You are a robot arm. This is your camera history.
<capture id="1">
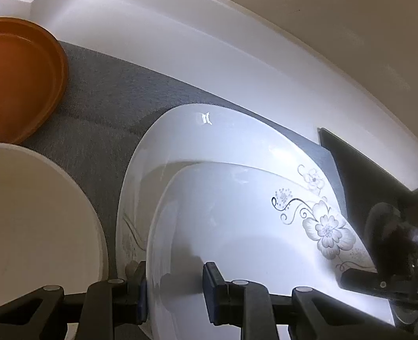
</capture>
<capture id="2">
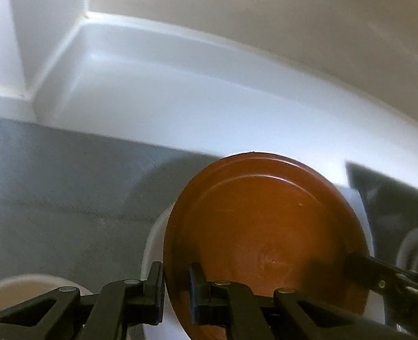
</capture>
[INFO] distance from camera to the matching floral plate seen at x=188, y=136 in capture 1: 196 mm.
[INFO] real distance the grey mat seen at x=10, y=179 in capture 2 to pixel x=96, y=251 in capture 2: 102 mm.
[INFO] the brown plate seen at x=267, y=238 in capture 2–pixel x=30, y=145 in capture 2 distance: 216 mm.
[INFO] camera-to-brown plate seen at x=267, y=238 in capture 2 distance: 175 mm.
